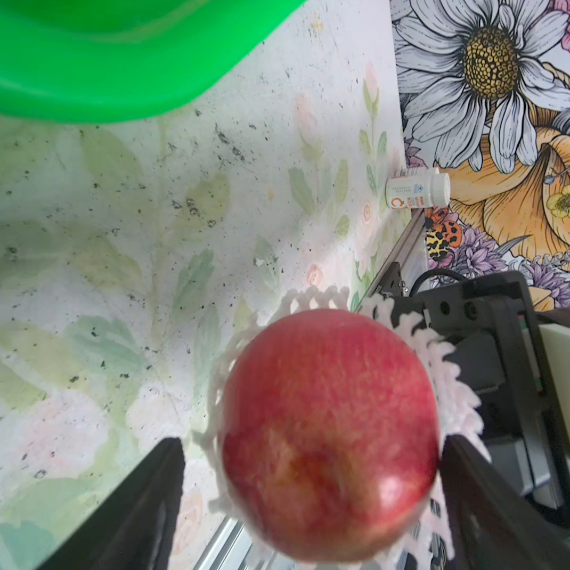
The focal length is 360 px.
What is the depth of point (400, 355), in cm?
9.8
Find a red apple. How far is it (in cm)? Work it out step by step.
Location: (329, 429)
Endpoints: (220, 433), (438, 437)
Apparent size = √((438 - 220)² + (437 - 433)²) = 218 px
Real size ≈ 5.6 cm
Distance from the camera = focal length · real size / apparent size = 360 · 5.6 / 218 = 9.2 cm
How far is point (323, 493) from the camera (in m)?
0.082
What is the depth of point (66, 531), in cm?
15.6
